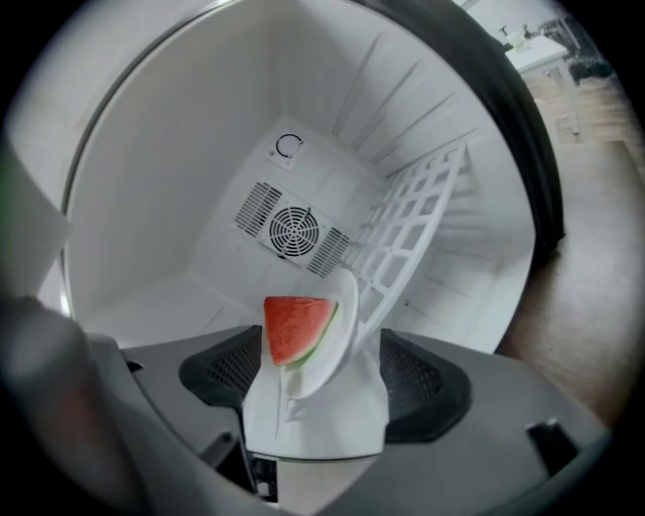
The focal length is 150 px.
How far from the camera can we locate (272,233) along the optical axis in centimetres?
24.7

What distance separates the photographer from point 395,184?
0.681 feet

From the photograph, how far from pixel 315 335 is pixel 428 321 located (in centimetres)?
20.2

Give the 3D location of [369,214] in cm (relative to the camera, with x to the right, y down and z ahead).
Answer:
(8.3, -7.2, 25.3)

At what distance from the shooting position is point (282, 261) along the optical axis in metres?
0.26

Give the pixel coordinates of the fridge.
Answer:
(192, 152)

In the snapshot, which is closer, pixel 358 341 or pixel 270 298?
pixel 358 341

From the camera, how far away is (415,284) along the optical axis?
279mm

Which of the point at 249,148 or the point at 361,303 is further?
the point at 249,148

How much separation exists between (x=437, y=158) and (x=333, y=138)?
17.3 centimetres

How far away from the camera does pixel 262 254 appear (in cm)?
25.1

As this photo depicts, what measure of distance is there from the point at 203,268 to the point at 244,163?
19.7 centimetres

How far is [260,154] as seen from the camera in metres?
0.22

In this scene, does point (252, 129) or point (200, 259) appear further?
point (200, 259)

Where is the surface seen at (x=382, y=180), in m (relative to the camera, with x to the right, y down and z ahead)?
(0.115, -0.141, 0.259)

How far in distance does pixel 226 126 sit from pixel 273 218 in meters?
0.15

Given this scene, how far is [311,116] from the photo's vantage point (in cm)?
19.3

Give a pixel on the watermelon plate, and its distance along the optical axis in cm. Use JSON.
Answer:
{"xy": [341, 320], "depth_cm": 13.4}

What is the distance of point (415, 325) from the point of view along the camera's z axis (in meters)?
0.23
